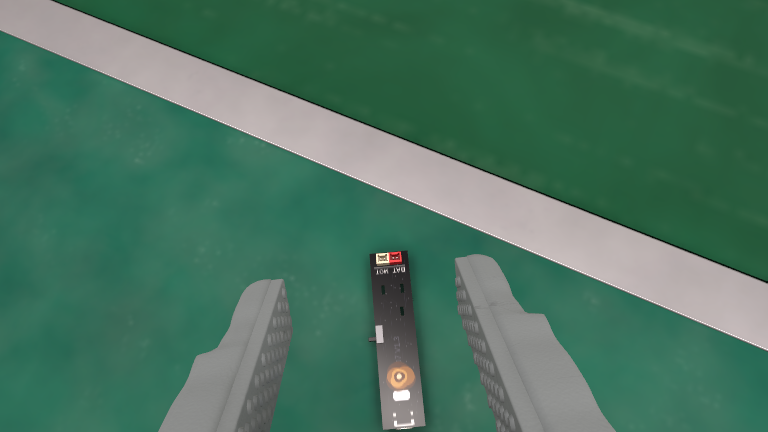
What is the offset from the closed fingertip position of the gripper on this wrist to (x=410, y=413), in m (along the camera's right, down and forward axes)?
(0.016, 0.073, 0.119)

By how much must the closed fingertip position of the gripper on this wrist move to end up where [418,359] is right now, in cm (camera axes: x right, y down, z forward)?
(2.0, 4.9, 12.8)

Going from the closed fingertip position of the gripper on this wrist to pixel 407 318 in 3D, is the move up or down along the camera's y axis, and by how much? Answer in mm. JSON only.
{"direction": "down", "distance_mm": 30}

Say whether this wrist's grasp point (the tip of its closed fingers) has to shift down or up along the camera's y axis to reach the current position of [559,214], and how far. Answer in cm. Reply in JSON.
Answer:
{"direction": "up", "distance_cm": 2.3}

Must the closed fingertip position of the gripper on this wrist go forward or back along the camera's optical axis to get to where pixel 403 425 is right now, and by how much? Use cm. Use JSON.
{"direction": "forward", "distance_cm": 11.7}

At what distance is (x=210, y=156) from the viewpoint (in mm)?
349

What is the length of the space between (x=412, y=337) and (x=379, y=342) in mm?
17

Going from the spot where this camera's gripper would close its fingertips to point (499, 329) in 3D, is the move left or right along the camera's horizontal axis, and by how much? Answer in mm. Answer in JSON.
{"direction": "right", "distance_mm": 27}

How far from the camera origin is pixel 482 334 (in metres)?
0.126

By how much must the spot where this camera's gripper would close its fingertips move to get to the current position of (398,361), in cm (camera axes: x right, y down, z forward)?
(1.0, 5.0, 12.8)

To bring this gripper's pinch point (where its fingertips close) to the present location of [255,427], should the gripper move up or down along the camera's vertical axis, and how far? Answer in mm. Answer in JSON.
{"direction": "down", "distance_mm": 18}

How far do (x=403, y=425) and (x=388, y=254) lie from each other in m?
0.085

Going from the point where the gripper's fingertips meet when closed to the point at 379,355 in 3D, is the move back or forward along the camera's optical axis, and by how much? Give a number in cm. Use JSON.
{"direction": "forward", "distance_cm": 13.0}

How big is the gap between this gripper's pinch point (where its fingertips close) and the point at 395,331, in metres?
0.139

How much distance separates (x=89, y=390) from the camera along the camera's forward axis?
0.989ft

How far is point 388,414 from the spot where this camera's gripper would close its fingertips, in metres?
0.140

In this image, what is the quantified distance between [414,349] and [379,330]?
2.0 cm

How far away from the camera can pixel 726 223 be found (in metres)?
0.322

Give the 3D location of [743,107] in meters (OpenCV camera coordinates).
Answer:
(0.212, -0.064, 0.348)

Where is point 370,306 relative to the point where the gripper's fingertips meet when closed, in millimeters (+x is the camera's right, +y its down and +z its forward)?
(-4, 25, 144)
